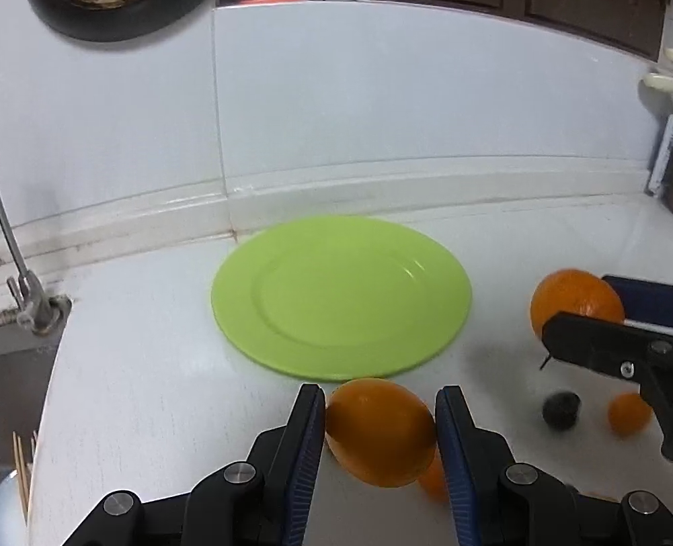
Query: Say how much deeper the point at (486, 424) sits than the point at (560, 303). Reply in plain English.
Result: Estimated 4 in.
Query: If I'm looking through this camera, how far away is the point at (230, 226)? Reply in plain English.
Result: The camera is 18 in from the point at (230, 226).
Query: Distance of the point at (372, 305) from the lens? Reply in plain English.
Result: 14 in from the camera.
